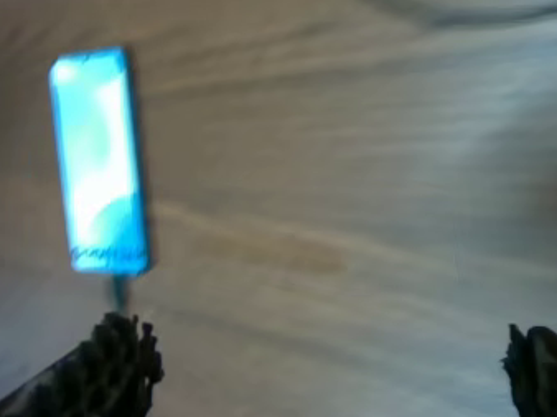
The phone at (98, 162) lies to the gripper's left.
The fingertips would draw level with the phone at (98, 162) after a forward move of 27.3 centimetres.
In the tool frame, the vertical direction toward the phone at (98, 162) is down.
